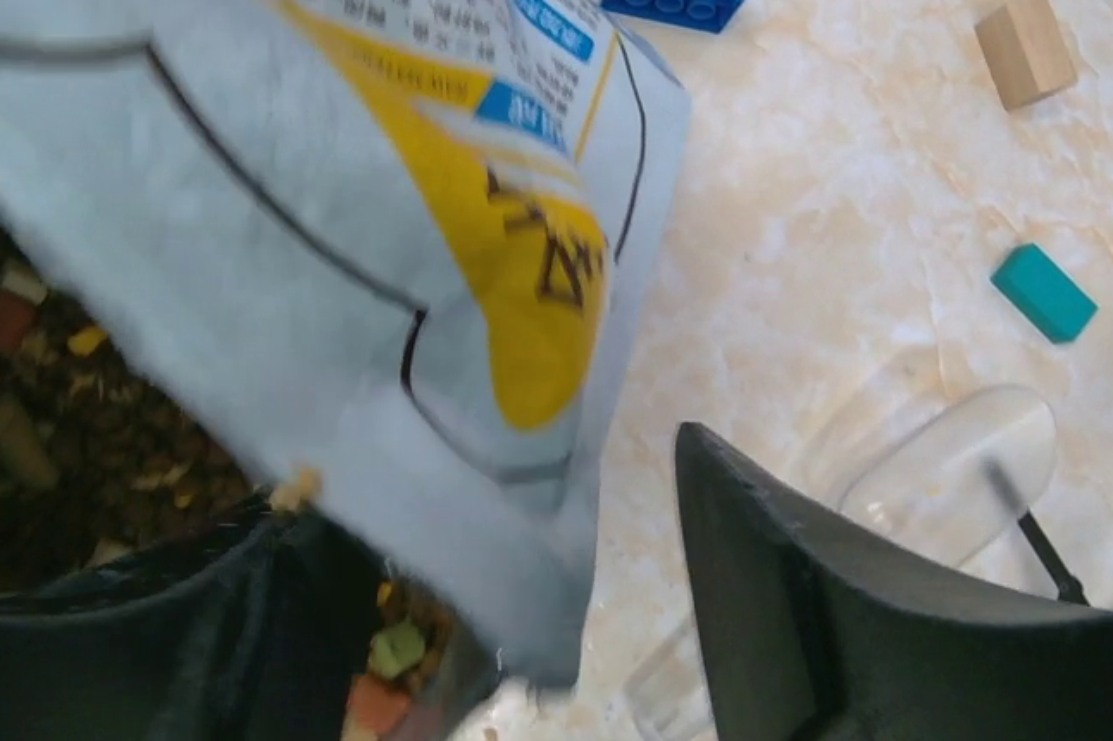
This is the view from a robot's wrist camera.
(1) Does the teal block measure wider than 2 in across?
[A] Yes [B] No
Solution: [B]
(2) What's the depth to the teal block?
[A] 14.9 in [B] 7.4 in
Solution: [A]
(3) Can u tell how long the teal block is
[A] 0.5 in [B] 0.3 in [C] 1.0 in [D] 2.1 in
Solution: [D]
